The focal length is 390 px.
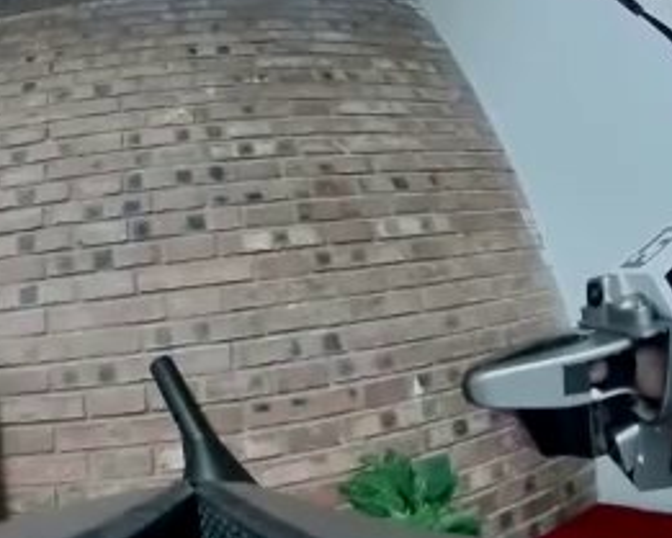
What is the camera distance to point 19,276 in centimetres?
61.1

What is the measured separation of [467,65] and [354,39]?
39.9 centimetres

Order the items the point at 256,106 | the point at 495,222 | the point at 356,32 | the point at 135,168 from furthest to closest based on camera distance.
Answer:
the point at 356,32
the point at 495,222
the point at 256,106
the point at 135,168

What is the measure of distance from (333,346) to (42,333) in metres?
0.599

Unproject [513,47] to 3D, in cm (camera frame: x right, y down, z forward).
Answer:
(56.9, -64.9, 113.8)

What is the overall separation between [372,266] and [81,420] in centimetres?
69.8

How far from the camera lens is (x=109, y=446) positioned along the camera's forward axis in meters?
0.587

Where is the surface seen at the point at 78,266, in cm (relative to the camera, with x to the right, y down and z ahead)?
(-51.4, -1.0, 66.8)

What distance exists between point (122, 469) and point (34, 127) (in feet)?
2.742

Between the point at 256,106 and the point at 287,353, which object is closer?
the point at 287,353

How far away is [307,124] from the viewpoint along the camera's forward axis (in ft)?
3.256

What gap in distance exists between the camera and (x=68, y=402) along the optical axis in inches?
22.83

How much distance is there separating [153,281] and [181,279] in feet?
0.194

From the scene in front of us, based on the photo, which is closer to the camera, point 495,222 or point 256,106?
point 256,106

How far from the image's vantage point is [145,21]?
3.138 ft

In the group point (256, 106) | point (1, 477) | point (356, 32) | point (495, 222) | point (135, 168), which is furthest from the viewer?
point (356, 32)

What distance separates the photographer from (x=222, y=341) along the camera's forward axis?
2.405ft

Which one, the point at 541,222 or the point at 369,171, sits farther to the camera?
the point at 541,222

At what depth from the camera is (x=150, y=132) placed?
32.65 inches

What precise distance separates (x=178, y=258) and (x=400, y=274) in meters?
0.500

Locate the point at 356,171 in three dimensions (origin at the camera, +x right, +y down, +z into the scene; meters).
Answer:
(0.056, -0.242, 0.992)

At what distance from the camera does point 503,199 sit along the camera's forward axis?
1152mm

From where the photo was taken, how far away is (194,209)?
80.2cm
